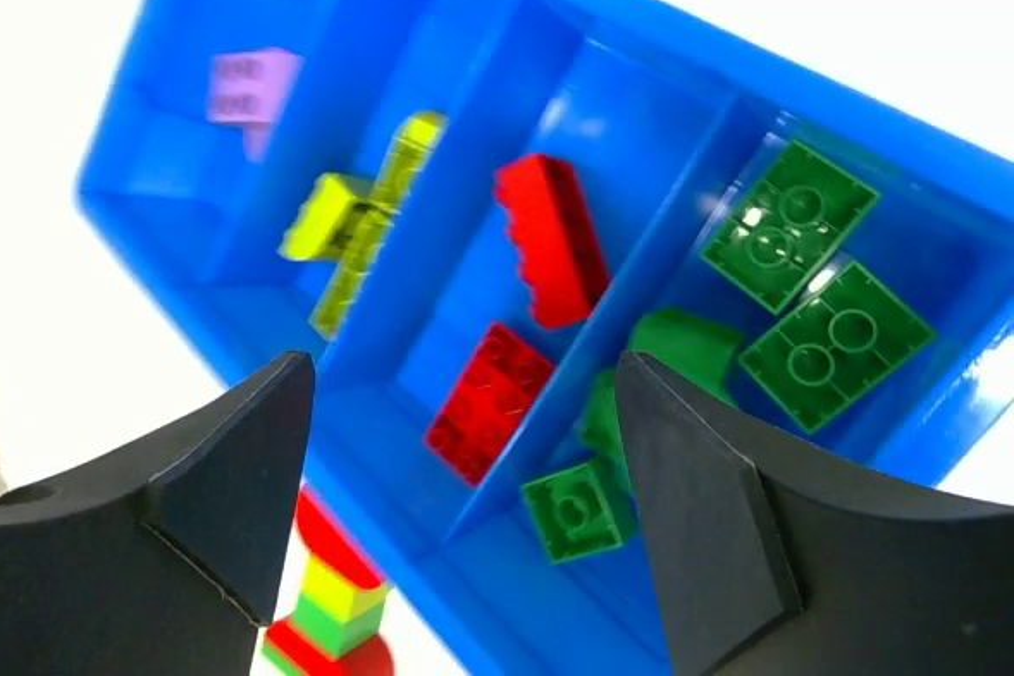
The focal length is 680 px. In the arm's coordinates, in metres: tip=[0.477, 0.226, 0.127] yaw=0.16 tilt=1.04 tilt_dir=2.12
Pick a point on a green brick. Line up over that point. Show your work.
Green brick: at (851, 332)
Spot straight below the gripper: (648, 347)
Gap right in the picture ≈ 0.070 m
Gap up in the picture ≈ 0.007 m
Picture right, in the arm's axes = (cos(yaw), sin(yaw)) = (cos(0.16), sin(0.16)) = (0.987, 0.159)
Picture up, in the arm's axes = (-sin(yaw), cos(yaw)) = (-0.159, 0.987)
Move = gap right × picture right + gap up × picture up = 0.070 × (0.987, 0.159) + 0.007 × (-0.159, 0.987) = (0.068, 0.018) m
Target = tip + move = (0.477, 0.226) + (0.068, 0.018) = (0.545, 0.244) m
Length of the move = √(0.068² + 0.018²) = 0.070 m
Lined up already (within 0.02 m)? 0.070 ≥ 0.02, so no
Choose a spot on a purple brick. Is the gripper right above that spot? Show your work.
Purple brick: at (250, 83)
Spot straight below the gripper: (648, 347)
Gap right in the picture ≈ -0.163 m
Gap up in the picture ≈ 0.119 m
Picture right, in the arm's axes = (cos(yaw), sin(yaw)) = (cos(0.16), sin(0.16)) = (0.987, 0.159)
Picture up, in the arm's axes = (-sin(yaw), cos(yaw)) = (-0.159, 0.987)
Move = gap right × picture right + gap up × picture up = -0.163 × (0.987, 0.159) + 0.119 × (-0.159, 0.987) = (-0.180, 0.092) m
Target = tip + move = (0.477, 0.226) + (-0.180, 0.092) = (0.297, 0.318) m
Length of the move = √((-0.180)² + 0.092²) = 0.202 m
Lined up (within 0.02 m)? 0.202 ≥ 0.02, so no
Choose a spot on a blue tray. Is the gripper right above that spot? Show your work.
Blue tray: at (412, 6)
Spot straight below the gripper: (648, 347)
Gap right in the picture ≈ -0.098 m
Gap up in the picture ≈ 0.152 m
Picture right, in the arm's axes = (cos(yaw), sin(yaw)) = (cos(0.16), sin(0.16)) = (0.987, 0.159)
Picture up, in the arm's axes = (-sin(yaw), cos(yaw)) = (-0.159, 0.987)
Move = gap right × picture right + gap up × picture up = -0.098 × (0.987, 0.159) + 0.152 × (-0.159, 0.987) = (-0.121, 0.134) m
Target = tip + move = (0.477, 0.226) + (-0.121, 0.134) = (0.356, 0.360) m
Length of the move = √((-0.121)² + 0.134²) = 0.181 m
Lined up (within 0.02 m)? 0.181 ≥ 0.02, so no
